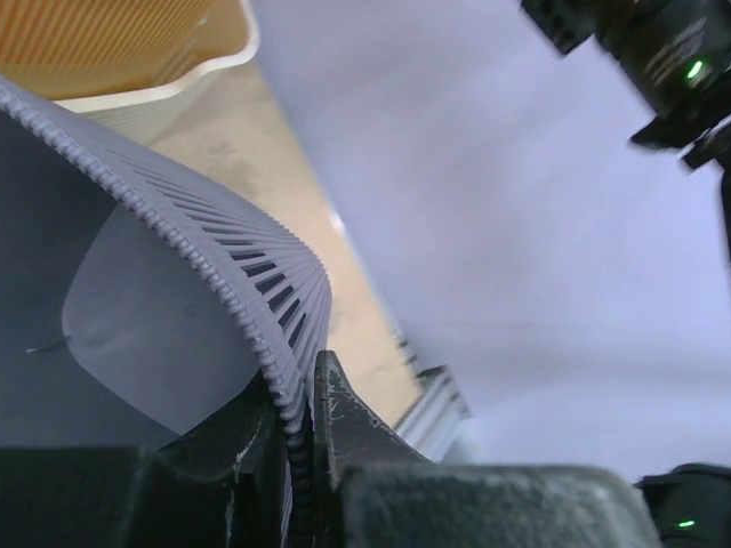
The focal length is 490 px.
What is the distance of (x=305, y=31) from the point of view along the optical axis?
0.69 m

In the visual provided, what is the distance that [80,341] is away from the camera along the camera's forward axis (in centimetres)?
20.7

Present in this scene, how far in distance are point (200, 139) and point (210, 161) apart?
0.097 ft

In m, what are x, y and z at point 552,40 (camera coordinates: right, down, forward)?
(0.123, -0.155, 0.335)

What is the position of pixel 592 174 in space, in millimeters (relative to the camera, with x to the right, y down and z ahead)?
(256, -113, 575)

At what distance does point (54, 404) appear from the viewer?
0.19 meters

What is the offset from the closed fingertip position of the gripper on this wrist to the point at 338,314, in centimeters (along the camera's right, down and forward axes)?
(-2.1, 3.1, 54.2)

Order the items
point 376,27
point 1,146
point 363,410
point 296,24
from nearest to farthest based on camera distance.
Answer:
point 363,410, point 1,146, point 376,27, point 296,24

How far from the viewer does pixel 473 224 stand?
2.227 ft

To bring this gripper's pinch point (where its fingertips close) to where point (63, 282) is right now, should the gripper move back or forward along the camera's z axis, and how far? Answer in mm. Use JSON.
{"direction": "forward", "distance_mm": 58}

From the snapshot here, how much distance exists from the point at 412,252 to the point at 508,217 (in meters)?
0.16

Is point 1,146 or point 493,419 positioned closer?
point 1,146

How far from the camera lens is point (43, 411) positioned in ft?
0.61

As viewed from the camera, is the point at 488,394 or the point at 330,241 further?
the point at 488,394

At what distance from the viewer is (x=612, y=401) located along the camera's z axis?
67.2 centimetres

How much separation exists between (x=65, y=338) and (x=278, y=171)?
501 millimetres

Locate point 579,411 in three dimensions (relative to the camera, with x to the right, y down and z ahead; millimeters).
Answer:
(299, 193, 707)

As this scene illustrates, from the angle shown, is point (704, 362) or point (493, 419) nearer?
point (704, 362)

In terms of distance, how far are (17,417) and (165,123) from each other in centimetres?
38.8

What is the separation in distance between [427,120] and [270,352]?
60.9 centimetres

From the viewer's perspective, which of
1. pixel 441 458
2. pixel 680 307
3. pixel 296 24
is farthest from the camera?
pixel 441 458

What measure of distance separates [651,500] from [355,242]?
1.737 feet

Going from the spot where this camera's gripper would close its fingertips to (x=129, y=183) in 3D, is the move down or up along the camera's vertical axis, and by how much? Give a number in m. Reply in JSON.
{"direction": "up", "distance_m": 0.043}

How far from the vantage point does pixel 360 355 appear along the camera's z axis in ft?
2.29

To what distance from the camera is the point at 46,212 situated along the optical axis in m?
0.19

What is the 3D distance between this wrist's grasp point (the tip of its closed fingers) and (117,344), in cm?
11.1

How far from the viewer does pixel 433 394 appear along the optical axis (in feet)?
2.57
